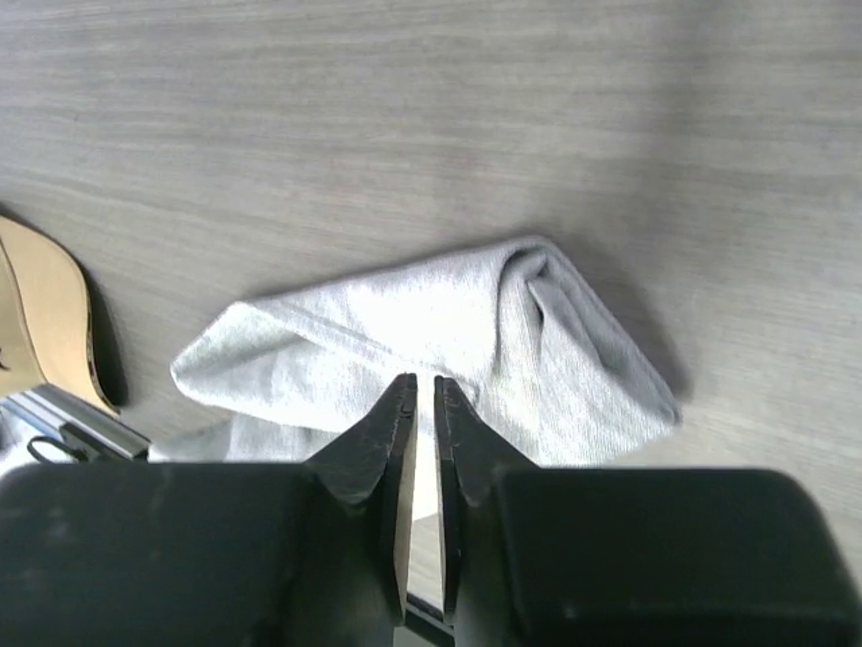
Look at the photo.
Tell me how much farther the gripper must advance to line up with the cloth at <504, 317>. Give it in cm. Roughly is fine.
4 centimetres.
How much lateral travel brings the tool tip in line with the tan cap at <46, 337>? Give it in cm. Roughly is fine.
30 centimetres left.
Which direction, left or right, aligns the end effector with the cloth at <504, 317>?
Right.
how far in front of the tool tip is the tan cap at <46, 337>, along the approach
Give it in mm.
172 millimetres.
